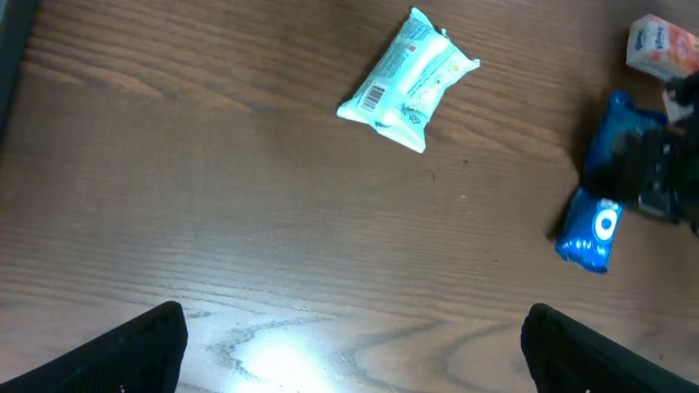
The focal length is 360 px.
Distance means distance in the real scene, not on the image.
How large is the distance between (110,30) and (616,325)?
59.1 centimetres

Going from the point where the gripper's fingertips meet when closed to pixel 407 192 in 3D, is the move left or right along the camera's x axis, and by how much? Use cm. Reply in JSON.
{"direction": "right", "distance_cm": 5.6}

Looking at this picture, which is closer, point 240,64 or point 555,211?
point 240,64

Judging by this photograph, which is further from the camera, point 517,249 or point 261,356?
point 517,249

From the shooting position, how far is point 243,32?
31.8cm

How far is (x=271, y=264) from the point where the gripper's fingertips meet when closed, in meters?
0.239

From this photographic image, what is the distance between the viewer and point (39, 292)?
283 millimetres

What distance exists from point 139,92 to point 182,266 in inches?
6.07

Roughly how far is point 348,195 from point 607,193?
9.99 inches

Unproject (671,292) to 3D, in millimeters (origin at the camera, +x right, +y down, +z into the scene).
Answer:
(380, 112, 418)

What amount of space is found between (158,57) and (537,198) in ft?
1.293

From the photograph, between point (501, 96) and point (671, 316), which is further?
point (671, 316)

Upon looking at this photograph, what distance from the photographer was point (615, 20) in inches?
15.93

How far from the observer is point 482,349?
0.366 m

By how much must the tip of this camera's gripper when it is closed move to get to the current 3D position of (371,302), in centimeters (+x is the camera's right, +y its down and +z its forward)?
(2.0, 6.7, 24.6)

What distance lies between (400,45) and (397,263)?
0.669 feet

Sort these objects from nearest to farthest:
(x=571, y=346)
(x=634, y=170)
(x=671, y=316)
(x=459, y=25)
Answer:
(x=571, y=346) < (x=634, y=170) < (x=459, y=25) < (x=671, y=316)

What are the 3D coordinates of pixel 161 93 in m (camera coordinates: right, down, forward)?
(-0.165, -0.090, 0.303)

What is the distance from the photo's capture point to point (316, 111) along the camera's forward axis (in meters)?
0.331

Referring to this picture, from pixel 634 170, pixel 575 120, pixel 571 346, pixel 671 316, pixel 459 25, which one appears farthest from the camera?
pixel 671 316

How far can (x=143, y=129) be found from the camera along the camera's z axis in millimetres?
300

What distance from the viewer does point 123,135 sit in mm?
297

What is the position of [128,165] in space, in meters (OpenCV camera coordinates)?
(-0.189, -0.027, 0.298)

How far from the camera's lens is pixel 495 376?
36.8cm

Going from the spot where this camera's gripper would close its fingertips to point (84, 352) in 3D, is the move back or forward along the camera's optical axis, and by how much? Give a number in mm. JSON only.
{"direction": "back", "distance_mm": 27}

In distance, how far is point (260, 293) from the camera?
0.319 metres

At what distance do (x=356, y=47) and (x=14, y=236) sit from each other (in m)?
0.330
